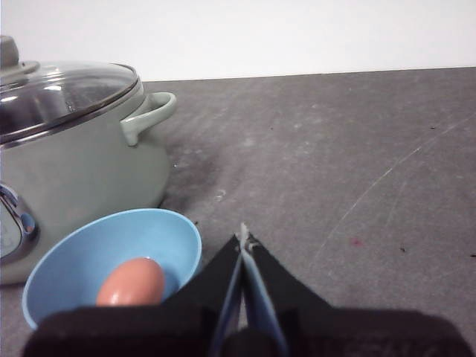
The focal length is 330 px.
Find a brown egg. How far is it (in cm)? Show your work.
Location: (131, 282)
Edges: (103, 282), (164, 280)
Span in pixels = √((164 − 103)² + (282 − 280)²) = 61 px
Actual span ≈ 4.4 cm
Depth = focal length × actual span / span in pixels = 330 × 4.4 / 61 = 23.8 cm
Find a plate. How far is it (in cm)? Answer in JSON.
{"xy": [82, 256], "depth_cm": 27.0}
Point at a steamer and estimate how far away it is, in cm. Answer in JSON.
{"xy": [71, 164], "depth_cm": 26.1}
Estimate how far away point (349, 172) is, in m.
0.393
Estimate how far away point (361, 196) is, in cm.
35.0
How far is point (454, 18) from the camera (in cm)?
61.6
